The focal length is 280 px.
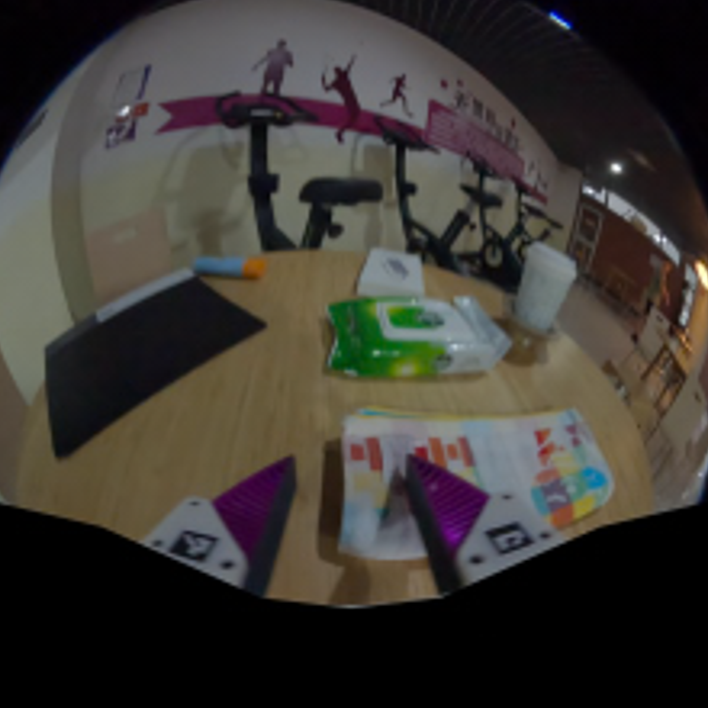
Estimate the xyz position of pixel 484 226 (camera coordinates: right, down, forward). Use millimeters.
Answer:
(1474, -1431, 2702)

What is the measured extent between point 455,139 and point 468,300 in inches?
118.48

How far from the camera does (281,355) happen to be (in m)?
0.306

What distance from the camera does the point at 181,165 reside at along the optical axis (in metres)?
1.118

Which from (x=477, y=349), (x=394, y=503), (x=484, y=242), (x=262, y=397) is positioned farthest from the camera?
(x=484, y=242)

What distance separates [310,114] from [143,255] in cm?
103.4

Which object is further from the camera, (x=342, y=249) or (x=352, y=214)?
(x=342, y=249)

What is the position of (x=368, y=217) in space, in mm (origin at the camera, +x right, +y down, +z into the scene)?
(127, -1173, 2220)

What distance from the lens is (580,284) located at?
14.175ft

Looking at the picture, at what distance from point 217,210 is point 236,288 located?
1.479 metres

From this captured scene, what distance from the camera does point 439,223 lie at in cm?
280.9

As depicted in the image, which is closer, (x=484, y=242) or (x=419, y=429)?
(x=419, y=429)

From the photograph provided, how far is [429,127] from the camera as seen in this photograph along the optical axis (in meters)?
1.933

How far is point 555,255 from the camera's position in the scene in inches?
12.21

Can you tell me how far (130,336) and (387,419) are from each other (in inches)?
13.18

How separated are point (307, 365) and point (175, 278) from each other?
0.317 meters

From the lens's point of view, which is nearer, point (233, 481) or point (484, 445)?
point (233, 481)

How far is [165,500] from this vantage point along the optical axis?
15.5 cm

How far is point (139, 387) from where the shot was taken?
22.9 centimetres

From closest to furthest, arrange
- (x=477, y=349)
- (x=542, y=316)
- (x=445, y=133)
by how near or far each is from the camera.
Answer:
(x=477, y=349)
(x=542, y=316)
(x=445, y=133)

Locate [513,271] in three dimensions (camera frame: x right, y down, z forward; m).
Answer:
(1.714, -0.879, 2.588)

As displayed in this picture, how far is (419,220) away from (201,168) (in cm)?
213.1

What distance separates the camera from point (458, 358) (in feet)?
0.978
